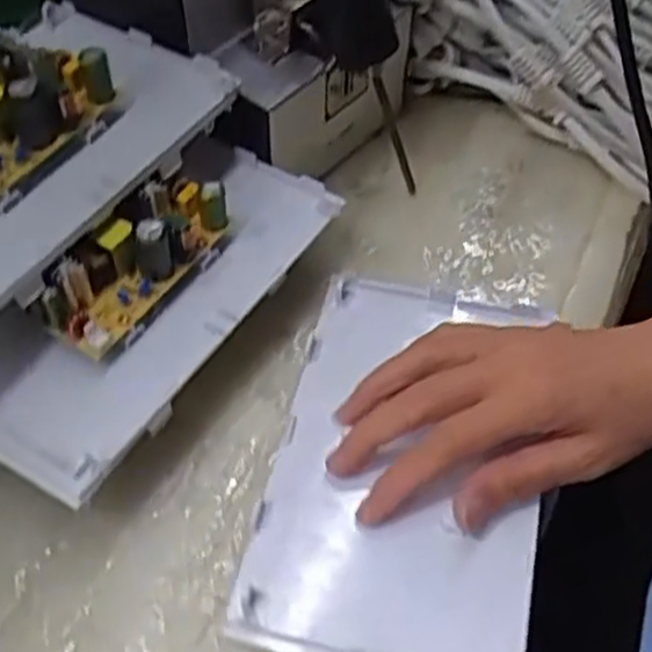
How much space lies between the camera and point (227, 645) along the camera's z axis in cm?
33.9

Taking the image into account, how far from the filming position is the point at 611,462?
0.363 m

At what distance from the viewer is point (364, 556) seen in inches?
14.37

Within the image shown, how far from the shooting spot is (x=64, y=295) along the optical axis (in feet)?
1.199

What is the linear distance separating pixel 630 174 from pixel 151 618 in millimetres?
367

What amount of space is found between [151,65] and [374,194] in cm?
14.3

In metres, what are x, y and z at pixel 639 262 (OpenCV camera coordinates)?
(0.174, -0.035, 0.481)

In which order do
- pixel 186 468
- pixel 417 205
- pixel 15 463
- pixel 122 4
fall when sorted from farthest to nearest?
1. pixel 417 205
2. pixel 122 4
3. pixel 186 468
4. pixel 15 463

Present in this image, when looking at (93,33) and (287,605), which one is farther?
(93,33)

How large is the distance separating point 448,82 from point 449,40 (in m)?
0.031

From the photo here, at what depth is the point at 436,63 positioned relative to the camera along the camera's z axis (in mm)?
525

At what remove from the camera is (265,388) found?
0.413 meters

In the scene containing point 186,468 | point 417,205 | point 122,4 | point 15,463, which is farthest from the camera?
point 417,205

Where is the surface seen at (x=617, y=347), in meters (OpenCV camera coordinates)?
(0.129, 0.010, 0.380)

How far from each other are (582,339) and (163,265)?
19.3 cm

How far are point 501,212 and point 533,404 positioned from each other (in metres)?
0.169

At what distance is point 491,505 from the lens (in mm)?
361

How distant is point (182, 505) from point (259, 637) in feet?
0.231

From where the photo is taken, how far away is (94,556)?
36.7 cm

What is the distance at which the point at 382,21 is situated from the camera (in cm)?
47.0

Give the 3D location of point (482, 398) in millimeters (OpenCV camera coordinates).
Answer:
(66, 31, 364)

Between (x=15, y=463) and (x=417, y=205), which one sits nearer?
(x=15, y=463)

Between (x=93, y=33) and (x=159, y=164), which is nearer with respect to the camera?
(x=159, y=164)
